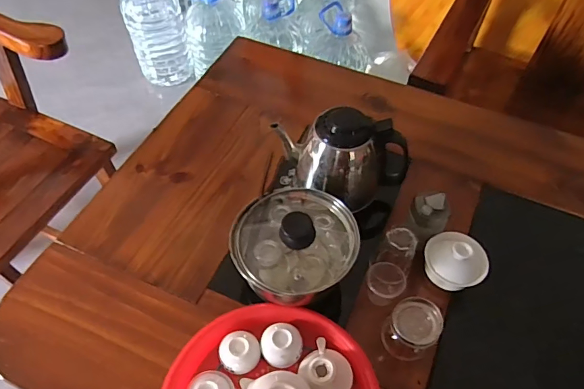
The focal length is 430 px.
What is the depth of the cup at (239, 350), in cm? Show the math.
Edges: (239, 330), (239, 375)
Actual size ≈ 5.6 cm
Apparent size = 375 − 330 = 45 px
Depth = focal length × actual size / apparent size = 430 × 5.6 / 45 = 53.5 cm
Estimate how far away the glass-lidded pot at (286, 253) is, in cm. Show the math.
Edges: (229, 246), (360, 246)
Actual size ≈ 17.5 cm
Apparent size = 360 − 229 = 131 px
Depth = focal length × actual size / apparent size = 430 × 17.5 / 131 = 57.4 cm
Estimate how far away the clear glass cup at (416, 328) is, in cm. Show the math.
Edges: (412, 296), (412, 360)
Actual size ≈ 8.2 cm
Apparent size = 360 − 296 = 64 px
Depth = focal length × actual size / apparent size = 430 × 8.2 / 64 = 55.1 cm
